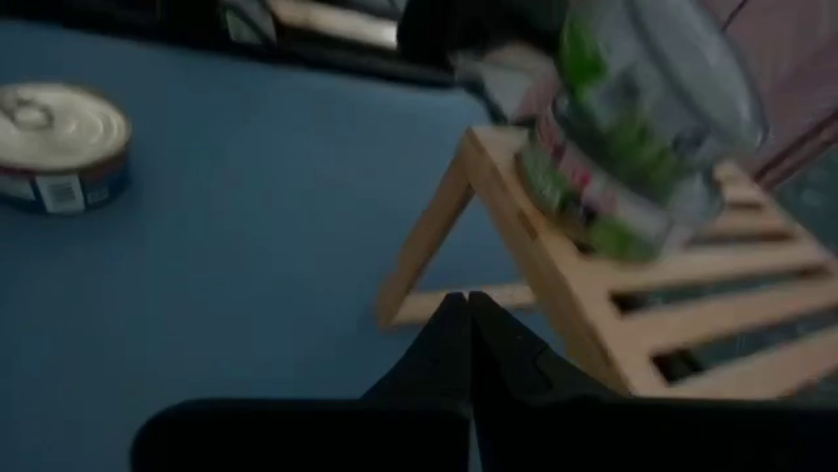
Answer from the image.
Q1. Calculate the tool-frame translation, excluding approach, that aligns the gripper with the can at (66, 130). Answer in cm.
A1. 23.7 to the left, then 2.7 up

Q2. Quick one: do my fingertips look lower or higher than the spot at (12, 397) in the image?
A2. higher

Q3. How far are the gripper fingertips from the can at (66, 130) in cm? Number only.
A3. 29.7

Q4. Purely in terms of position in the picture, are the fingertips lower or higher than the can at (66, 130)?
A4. lower

